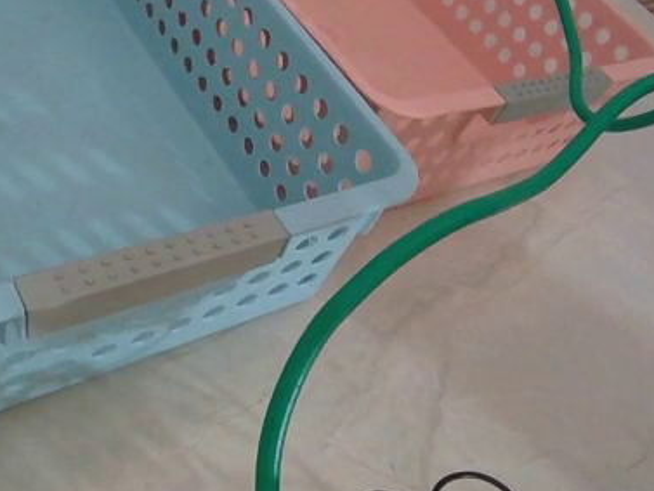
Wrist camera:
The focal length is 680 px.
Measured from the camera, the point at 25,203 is 27.5 cm away.
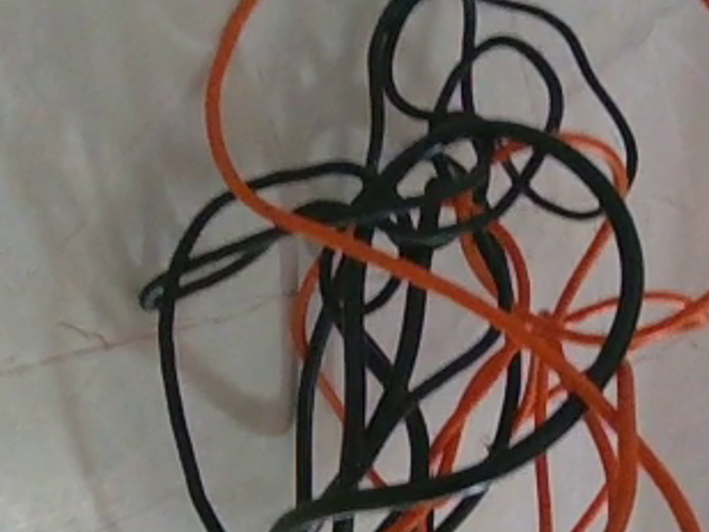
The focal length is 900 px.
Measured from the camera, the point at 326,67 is 13.4 cm away.
